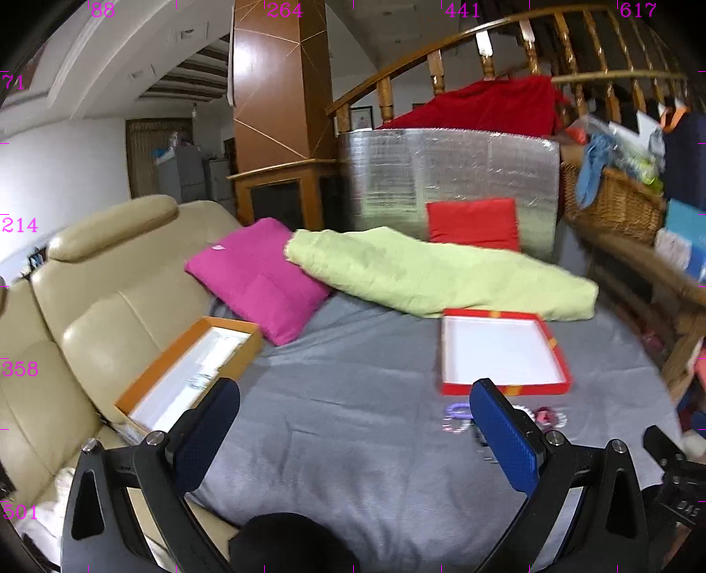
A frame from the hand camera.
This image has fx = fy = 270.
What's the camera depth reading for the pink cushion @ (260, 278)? Somewhere near 68.4 centimetres.
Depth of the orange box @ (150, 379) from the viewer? Roughly 46.9 centimetres from the viewpoint.
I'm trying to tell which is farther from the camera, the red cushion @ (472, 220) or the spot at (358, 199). That's the spot at (358, 199).
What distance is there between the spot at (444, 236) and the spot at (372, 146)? ~51.2 centimetres
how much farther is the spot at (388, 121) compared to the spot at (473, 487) 76.6 centimetres behind.
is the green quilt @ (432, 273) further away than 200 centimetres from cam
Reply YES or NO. NO
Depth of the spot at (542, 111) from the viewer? 73.7 centimetres.
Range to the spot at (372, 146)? Maybe 106.7 centimetres.
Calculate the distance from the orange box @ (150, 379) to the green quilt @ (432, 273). Roughly 75.4 centimetres.
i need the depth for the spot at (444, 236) 110.0 centimetres.
